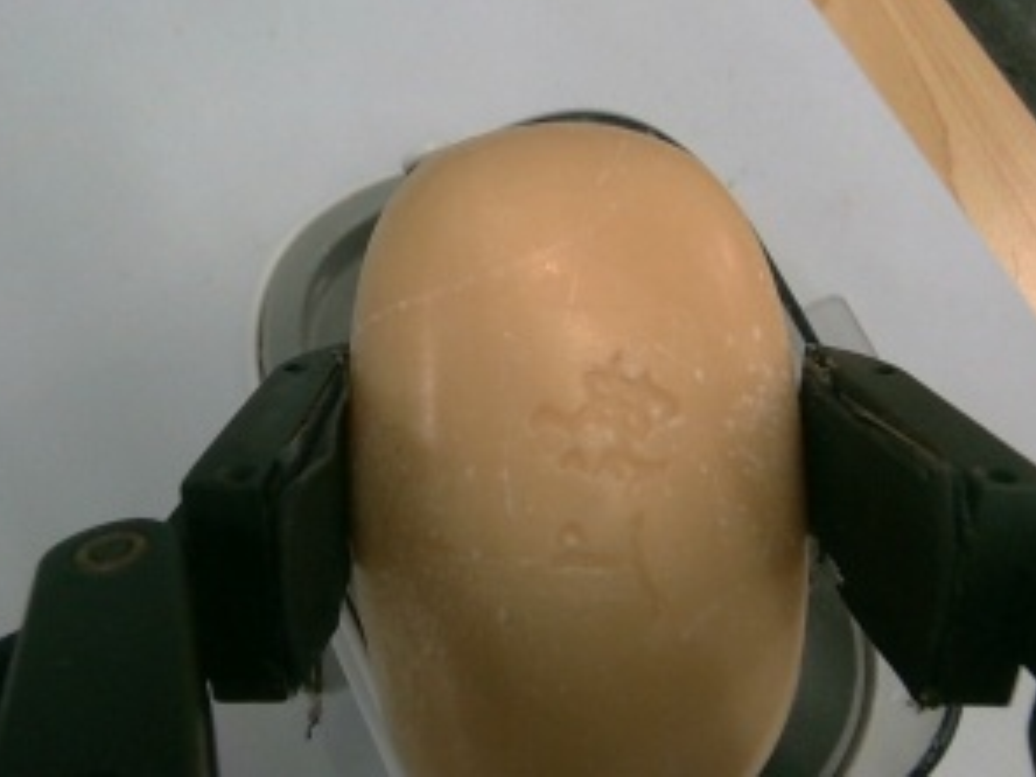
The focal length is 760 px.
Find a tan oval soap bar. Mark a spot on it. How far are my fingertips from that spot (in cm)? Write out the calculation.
Where the fingertips would meet: pixel (577, 400), depth ~ 11.2 cm
Tan oval soap bar: pixel (582, 540), depth ~ 7.6 cm
Forward = object depth - fingertip depth = 7.6 - 11.2 = -3.6 cm
Right of the fingertips ~ -0.2 cm
Down from the fingertips ~ 1.2 cm
Distance = sqrt(forward**2 + right**2 + down**2) = sqrt((-3.6)**2 + (-0.2)**2 + 1.2**2) = 3.8 cm
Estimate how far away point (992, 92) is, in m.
0.234
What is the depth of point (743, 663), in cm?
8.1
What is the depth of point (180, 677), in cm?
5.3
